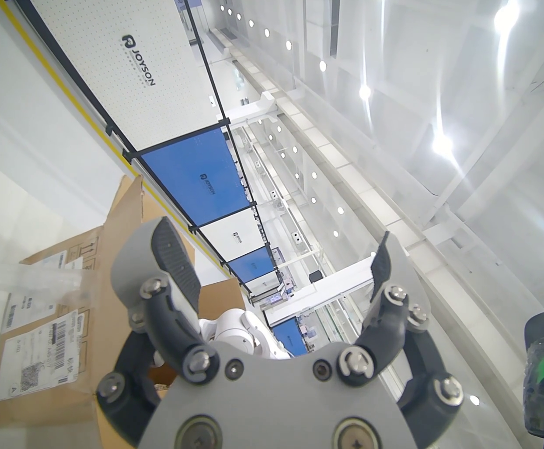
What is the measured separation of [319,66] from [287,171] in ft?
18.11

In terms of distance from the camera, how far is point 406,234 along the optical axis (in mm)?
8290

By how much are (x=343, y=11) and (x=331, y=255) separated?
10.56 meters

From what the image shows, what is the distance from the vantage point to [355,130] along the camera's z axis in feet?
31.31

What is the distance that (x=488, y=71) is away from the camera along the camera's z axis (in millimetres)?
4727

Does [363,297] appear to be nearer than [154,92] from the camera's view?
No

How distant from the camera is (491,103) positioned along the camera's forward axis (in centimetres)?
500.9

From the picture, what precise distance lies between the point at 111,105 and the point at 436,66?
8.68 metres

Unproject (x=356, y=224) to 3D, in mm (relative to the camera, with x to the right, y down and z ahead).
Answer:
(4141, -8, 10167)

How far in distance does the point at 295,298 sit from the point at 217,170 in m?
6.63

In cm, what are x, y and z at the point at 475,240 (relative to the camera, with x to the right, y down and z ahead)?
(721.3, 59.6, 687.1)

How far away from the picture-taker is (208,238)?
3786 millimetres

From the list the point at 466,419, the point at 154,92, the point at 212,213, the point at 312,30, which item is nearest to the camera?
the point at 154,92

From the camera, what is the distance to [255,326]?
1.375 ft

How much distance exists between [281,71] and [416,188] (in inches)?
398.26

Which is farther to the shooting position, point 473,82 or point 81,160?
point 473,82

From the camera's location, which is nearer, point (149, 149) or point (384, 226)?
point (149, 149)

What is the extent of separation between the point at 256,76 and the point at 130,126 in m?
13.17

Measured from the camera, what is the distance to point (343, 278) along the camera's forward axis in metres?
8.18

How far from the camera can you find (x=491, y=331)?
619.5cm

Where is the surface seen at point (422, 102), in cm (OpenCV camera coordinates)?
(522.8, -426.4, 679.3)

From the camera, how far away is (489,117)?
5201 millimetres

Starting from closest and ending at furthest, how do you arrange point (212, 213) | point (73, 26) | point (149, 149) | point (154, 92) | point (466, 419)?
point (73, 26) → point (154, 92) → point (149, 149) → point (212, 213) → point (466, 419)
